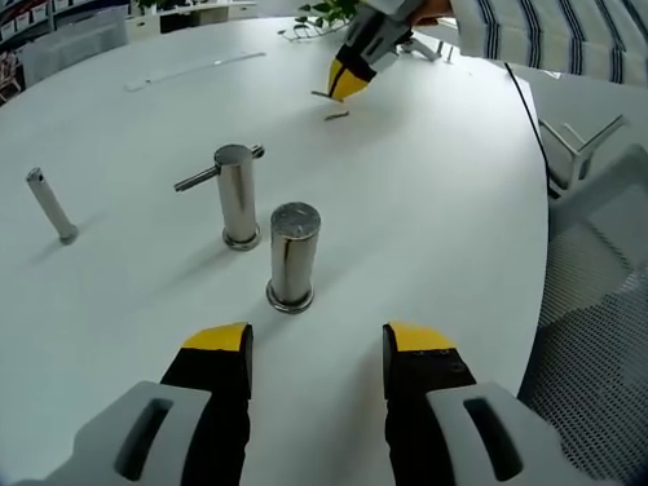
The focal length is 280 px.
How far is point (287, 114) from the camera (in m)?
0.305
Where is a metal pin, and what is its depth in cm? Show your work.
Location: (296, 221)
Edges: (272, 256), (314, 258)
Span in the image = √((314 − 272)² + (258 − 256)²) = 42 px
Actual span ≈ 1.7 cm
Distance = focal length × actual span / span in the image = 280 × 1.7 / 42 = 11.3 cm
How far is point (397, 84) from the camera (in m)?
0.452
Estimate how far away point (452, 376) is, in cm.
6.9
